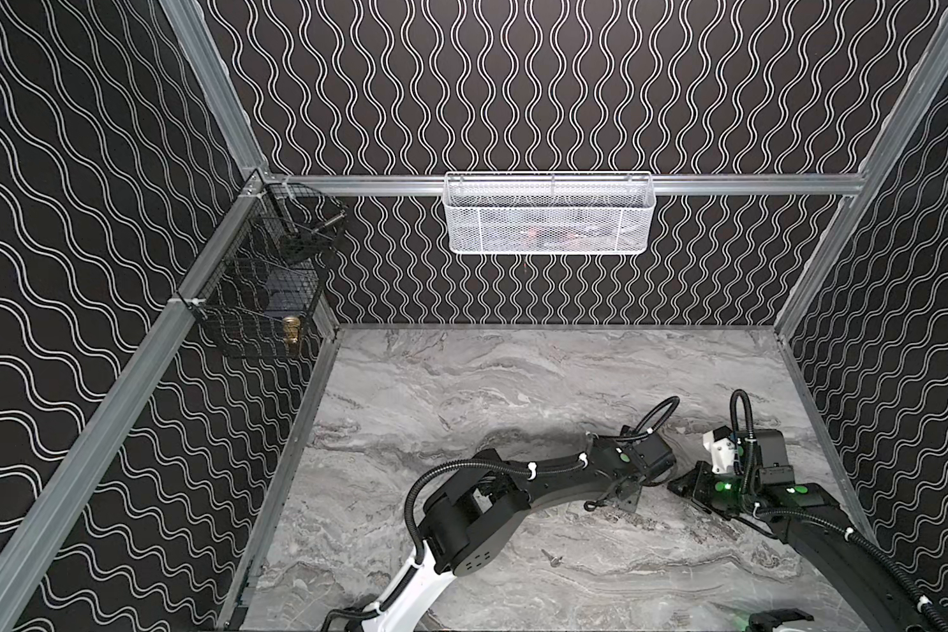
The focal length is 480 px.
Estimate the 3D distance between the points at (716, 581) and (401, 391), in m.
0.756
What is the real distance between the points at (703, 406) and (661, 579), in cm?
40.6
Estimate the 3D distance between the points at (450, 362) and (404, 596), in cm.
64.2
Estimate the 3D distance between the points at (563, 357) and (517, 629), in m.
0.604
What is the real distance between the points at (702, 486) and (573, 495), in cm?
25.6
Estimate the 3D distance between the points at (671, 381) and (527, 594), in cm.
57.4
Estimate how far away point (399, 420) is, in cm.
105.4
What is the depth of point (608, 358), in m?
1.162
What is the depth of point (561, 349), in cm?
118.3
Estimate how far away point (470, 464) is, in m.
0.563
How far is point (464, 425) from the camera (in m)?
1.042
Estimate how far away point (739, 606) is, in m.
0.814
